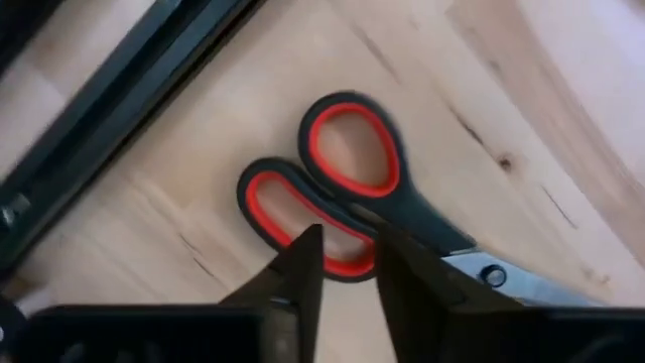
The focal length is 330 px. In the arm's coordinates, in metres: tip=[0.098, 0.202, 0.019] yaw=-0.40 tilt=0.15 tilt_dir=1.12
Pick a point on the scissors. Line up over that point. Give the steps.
Scissors: pixel (383, 202)
Going straight down, the gripper lands at: (348, 217)
Offset right in the image ≈ 0.014 m
Offset up in the image ≈ 0.006 m
Image right, in the arm's axes = (cos(yaw), sin(yaw)) = (cos(-0.40), sin(-0.40)) = (0.921, -0.389)
Image up, in the arm's axes = (-sin(yaw), cos(yaw)) = (0.389, 0.921)
Move = offset right · image right + offset up · image up = 0.014 · (0.921, -0.389) + 0.006 · (0.389, 0.921) = (0.015, 0.000) m
Goal = tip + move = (0.098, 0.202) + (0.015, 0.000) = (0.113, 0.202) m
Distance to move = √(0.015² + 0.000²) = 0.015 m
Already lined up (within 0.02 m)? 0.015 < 0.02, so yes
